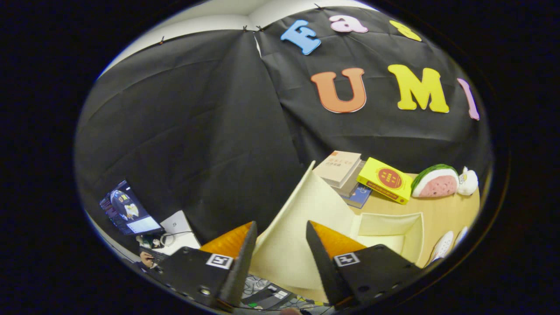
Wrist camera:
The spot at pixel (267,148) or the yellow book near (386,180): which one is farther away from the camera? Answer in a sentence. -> In terms of distance to the camera, between the spot at pixel (267,148) and the yellow book near (386,180) the larger belongs to the spot at pixel (267,148).
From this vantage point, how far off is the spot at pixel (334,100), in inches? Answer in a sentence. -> In camera coordinates, the spot at pixel (334,100) has a depth of 30.0 inches.
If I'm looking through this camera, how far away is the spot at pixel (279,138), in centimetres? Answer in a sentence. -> Relative to the camera, the spot at pixel (279,138) sits at a depth of 95.4 centimetres.
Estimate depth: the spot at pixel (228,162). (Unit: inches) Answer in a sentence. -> From the viewpoint of this photo, the spot at pixel (228,162) is 29.4 inches away.
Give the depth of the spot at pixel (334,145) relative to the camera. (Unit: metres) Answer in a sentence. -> Relative to the camera, the spot at pixel (334,145) sits at a depth of 0.893 metres.
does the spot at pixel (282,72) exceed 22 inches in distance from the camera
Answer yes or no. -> yes
